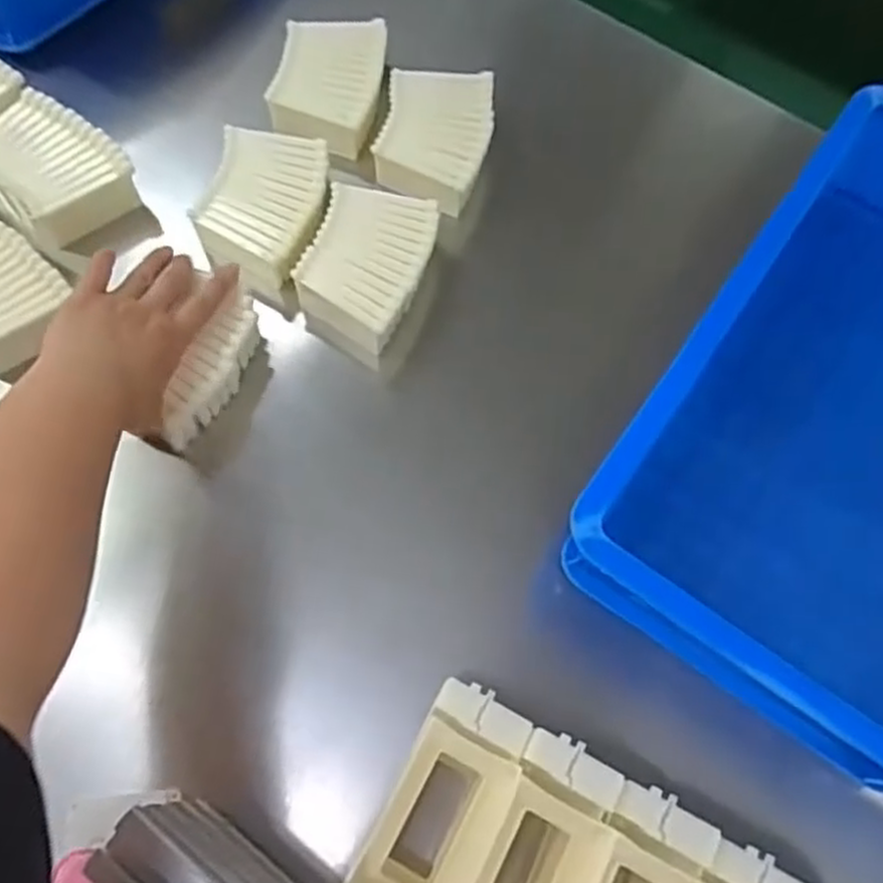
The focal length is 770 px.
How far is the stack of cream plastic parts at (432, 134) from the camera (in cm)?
59.5
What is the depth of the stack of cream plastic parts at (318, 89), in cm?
61.5
